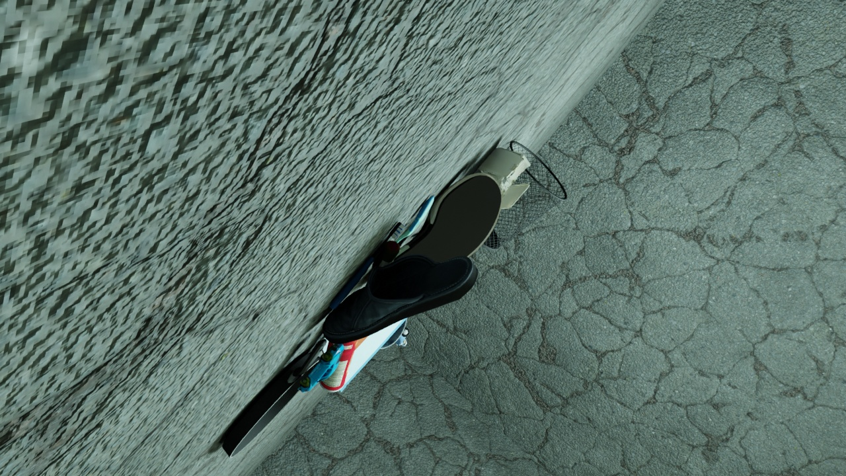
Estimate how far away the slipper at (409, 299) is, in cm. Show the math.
Edge pixels: (322, 331), (477, 269)
Physical size across the view ≈ 24.9 cm
Apparent size = √((477 − 322)² + (331 − 269)²) = 167 px
Focal length ≈ 610 px
Distance from the camera = focal length × physical size ÷ apparent size = 610 × 24.9 ÷ 167 = 91.0 cm
